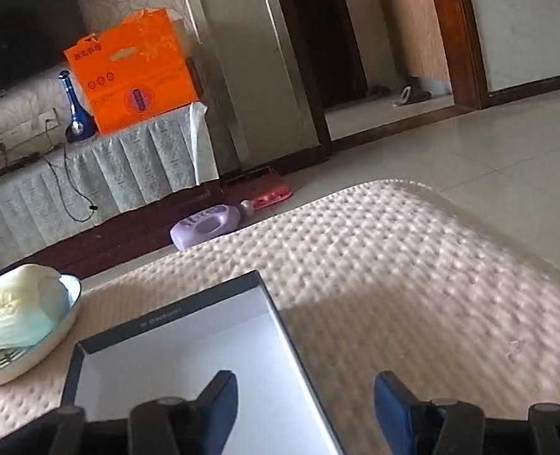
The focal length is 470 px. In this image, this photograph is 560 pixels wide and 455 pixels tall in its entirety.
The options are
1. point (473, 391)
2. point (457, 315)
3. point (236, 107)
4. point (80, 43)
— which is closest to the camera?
point (473, 391)

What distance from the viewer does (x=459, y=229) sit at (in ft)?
1.410

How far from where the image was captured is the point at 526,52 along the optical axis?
2.390m

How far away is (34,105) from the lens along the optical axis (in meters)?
1.936

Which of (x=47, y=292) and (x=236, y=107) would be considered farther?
(x=236, y=107)

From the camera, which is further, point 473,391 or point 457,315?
point 457,315

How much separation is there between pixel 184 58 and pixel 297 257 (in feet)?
4.499

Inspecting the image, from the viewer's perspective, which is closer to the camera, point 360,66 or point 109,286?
point 109,286

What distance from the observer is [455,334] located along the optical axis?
1.001ft

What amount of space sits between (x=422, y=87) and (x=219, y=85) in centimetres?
178.2

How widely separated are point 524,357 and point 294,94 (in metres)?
2.045

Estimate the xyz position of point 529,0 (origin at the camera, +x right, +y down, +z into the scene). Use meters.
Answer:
(1.450, -1.386, 2.270)

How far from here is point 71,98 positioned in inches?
72.15

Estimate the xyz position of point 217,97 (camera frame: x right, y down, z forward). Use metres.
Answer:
(-0.288, -0.598, 2.084)

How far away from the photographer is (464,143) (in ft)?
6.925

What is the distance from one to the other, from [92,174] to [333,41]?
2.301 metres

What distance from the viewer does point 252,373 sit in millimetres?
333

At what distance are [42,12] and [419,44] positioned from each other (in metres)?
2.420

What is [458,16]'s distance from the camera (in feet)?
7.402

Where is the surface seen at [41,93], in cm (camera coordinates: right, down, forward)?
(-111.0, -63.6, 192.6)

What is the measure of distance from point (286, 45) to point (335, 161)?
63.2 cm

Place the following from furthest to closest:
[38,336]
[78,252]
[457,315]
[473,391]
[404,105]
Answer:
[404,105] > [78,252] > [38,336] > [457,315] > [473,391]

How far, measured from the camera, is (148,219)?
1.815 meters
